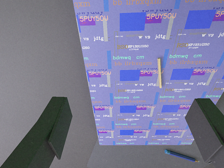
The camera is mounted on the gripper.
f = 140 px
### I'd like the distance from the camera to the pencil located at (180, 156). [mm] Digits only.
326

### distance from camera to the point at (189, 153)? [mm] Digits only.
332

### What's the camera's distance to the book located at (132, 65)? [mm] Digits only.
159

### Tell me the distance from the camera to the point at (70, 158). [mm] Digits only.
366

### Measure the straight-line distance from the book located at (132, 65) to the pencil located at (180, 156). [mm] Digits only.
282

